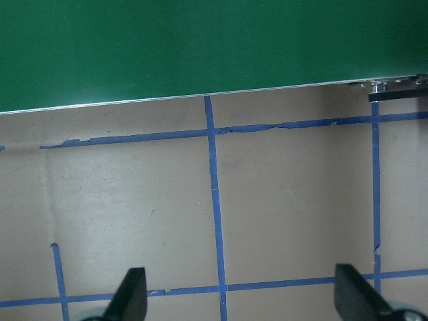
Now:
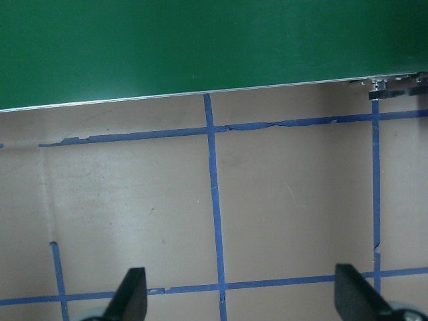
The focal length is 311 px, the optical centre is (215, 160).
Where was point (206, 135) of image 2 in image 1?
[206, 137]
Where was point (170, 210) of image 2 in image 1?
[170, 212]
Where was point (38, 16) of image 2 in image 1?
[39, 19]
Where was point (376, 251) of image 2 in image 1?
[376, 252]
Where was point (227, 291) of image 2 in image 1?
[227, 292]
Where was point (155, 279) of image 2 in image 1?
[155, 280]
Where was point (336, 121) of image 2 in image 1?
[336, 123]
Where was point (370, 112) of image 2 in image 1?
[369, 114]
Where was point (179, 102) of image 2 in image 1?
[180, 104]
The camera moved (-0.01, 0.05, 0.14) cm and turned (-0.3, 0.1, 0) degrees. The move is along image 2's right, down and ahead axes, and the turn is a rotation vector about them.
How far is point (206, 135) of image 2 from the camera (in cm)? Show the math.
In image 1: (206, 137)
Lens distortion: small
Without the rotation = (206, 137) rotated by (0.3, -0.1, 0) degrees = (205, 135)
Parallax in x = 205 - 206 = -1 px, too small to triangulate
Depth ~ 44.5 cm
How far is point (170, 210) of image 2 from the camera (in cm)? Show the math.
In image 1: (170, 212)
Lens distortion: small
Without the rotation = (170, 212) rotated by (0.3, -0.1, 0) degrees = (169, 210)
Parallax in x = 169 - 170 = -1 px, too small to triangulate
Depth ~ 45.9 cm
